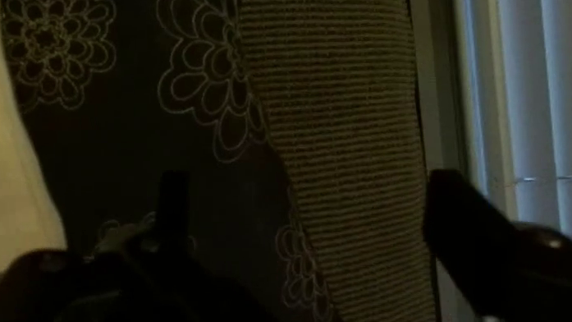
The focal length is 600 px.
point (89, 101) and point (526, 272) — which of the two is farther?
point (89, 101)

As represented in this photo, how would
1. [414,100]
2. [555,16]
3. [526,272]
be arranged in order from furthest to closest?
[555,16]
[414,100]
[526,272]

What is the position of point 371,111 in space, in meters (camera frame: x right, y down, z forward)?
(0.058, -0.035, 0.432)

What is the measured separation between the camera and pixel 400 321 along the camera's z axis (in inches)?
18.38

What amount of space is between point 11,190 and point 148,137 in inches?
3.87

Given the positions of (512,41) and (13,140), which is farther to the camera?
(512,41)

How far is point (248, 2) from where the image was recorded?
0.366 m

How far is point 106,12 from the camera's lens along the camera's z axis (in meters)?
0.204

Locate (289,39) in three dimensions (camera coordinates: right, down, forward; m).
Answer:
(0.002, -0.078, 0.385)

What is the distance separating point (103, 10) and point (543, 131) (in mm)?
641

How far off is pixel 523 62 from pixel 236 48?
1.881 feet

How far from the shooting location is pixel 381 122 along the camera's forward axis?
438 millimetres

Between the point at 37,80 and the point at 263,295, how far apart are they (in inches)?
5.07

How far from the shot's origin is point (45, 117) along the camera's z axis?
0.645 feet

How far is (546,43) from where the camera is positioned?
723 millimetres

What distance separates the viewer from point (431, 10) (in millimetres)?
726

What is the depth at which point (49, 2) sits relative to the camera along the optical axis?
19.5 cm
